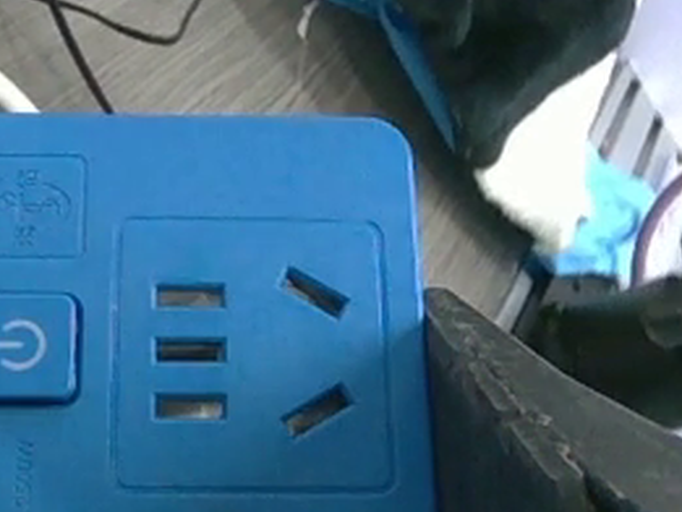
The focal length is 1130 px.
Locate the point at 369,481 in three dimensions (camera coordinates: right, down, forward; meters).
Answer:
(0.003, 0.024, 0.126)

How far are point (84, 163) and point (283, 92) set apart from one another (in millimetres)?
310

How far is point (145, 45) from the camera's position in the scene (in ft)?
1.233

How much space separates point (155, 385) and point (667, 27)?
2.252ft

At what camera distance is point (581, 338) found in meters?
0.496

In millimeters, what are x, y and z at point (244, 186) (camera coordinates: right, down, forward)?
(-12, -8, 131)

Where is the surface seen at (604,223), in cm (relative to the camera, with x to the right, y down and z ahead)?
(12.7, -1.7, 57.8)

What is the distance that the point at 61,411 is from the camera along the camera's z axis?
0.398 ft

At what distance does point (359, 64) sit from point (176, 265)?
0.372 metres

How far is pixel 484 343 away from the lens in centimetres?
12.3

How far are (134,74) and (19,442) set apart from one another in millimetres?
263

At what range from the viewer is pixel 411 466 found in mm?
128

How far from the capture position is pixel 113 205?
12.7 cm

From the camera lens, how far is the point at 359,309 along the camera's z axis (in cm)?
13.0

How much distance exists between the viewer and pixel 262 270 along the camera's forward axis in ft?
0.423

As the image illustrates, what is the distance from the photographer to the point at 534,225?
0.514m

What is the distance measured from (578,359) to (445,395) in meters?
0.378
